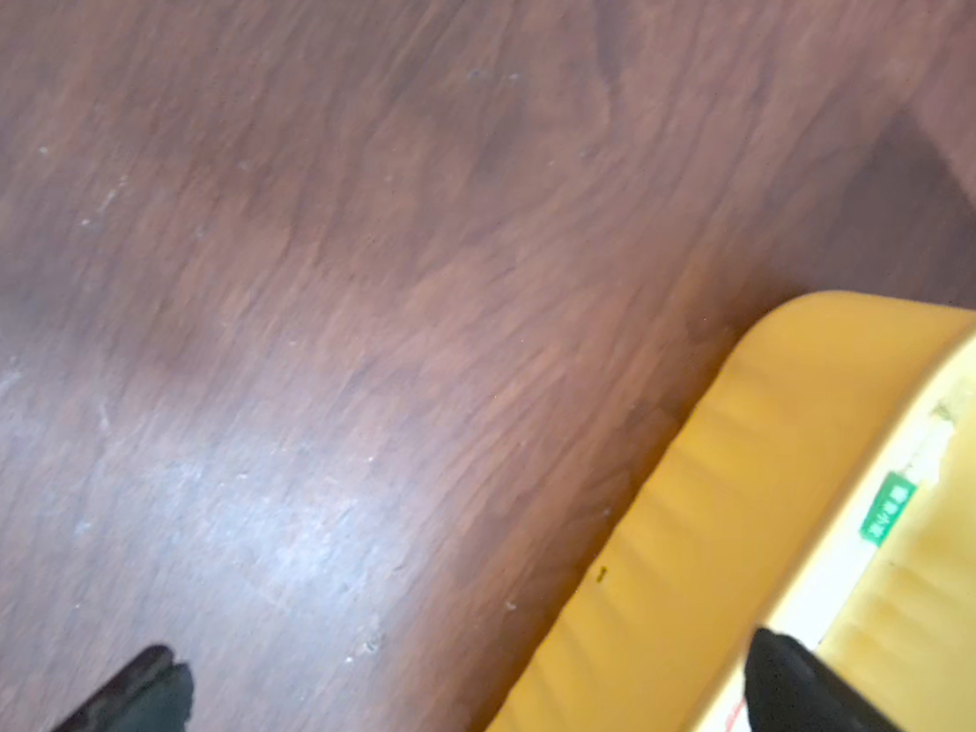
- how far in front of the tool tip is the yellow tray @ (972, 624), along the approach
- About 103 mm, forward only.
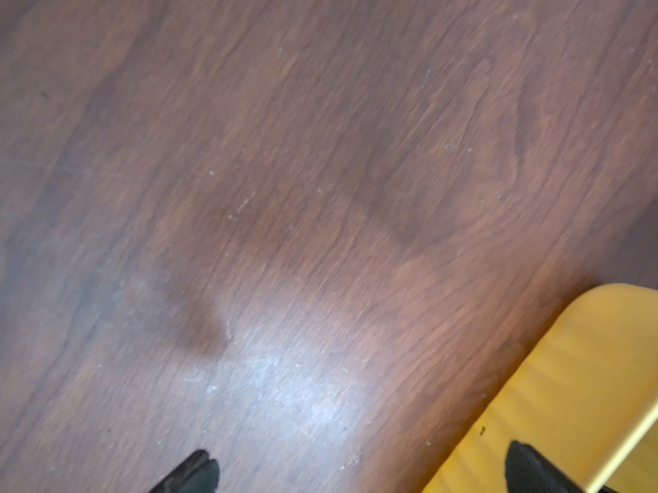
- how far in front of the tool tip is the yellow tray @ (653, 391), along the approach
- About 37 mm, forward only.
